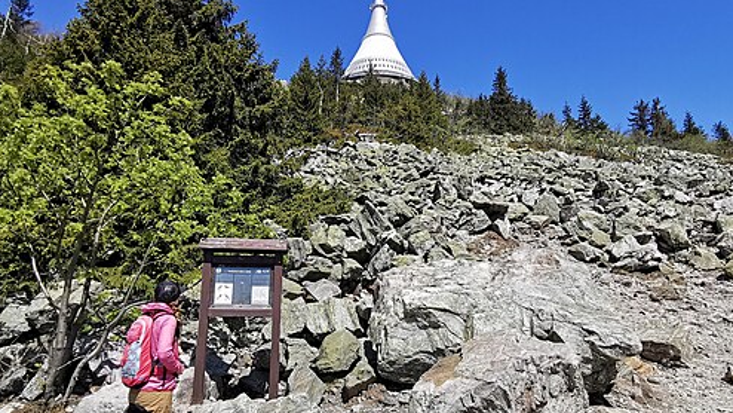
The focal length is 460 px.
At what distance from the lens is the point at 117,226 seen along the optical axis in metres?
7.40

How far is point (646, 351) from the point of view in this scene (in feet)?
22.5

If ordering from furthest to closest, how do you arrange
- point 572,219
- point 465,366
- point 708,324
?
1. point 572,219
2. point 708,324
3. point 465,366

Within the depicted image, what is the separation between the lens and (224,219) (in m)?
7.49

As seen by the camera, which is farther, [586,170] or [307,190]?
[586,170]

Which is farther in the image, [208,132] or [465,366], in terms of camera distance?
[208,132]

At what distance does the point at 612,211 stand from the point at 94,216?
49.6 ft

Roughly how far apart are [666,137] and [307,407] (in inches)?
2141

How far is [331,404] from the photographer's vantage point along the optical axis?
5.88m

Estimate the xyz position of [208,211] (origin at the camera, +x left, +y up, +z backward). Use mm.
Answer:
(2253, -77, -6569)

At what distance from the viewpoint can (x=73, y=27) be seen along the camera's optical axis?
1077cm

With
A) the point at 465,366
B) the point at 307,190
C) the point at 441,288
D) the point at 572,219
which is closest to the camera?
the point at 465,366

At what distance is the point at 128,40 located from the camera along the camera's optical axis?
33.2 ft

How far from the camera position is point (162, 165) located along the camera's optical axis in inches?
213

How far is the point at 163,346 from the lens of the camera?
401 centimetres

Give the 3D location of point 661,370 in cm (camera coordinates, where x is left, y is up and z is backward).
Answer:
(-429, -239, -652)

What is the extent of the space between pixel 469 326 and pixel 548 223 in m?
9.84

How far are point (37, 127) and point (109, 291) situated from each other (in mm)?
2960

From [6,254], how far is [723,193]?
22.7 meters

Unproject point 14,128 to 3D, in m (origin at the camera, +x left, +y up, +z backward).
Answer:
(3.89, 0.86, -5.15)

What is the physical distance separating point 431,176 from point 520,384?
15.3m

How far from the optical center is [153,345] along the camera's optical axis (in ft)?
13.2
